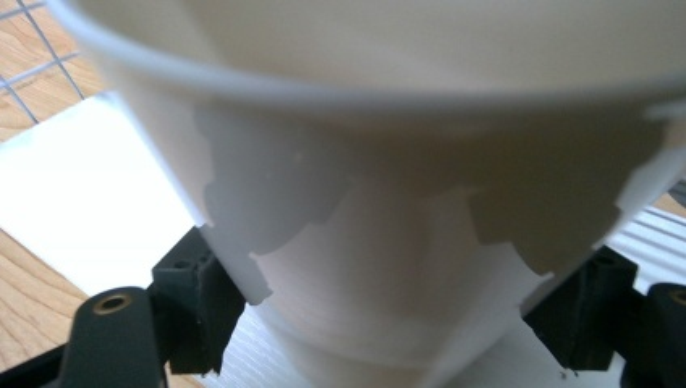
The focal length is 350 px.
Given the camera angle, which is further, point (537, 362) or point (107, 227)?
point (107, 227)

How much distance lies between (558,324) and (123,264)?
14.2cm

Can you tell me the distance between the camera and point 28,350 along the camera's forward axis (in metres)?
0.125

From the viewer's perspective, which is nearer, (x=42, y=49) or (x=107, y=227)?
(x=107, y=227)

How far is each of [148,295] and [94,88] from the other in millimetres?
221

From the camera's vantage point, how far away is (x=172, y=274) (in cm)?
6.6

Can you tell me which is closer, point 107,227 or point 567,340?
point 567,340

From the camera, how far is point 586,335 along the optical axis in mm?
70

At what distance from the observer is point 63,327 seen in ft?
0.429

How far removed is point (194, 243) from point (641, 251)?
173mm

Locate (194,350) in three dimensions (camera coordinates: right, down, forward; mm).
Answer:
(-29, 31, 69)

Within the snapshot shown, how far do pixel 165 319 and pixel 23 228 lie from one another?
123 mm

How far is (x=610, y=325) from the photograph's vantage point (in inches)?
2.75

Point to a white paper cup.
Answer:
(389, 201)

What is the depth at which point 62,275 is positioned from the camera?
0.144m

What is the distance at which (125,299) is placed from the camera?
0.064 metres

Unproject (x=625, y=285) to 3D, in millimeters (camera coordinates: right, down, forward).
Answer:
(55, 18, 68)

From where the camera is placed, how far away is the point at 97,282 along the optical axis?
0.129 metres
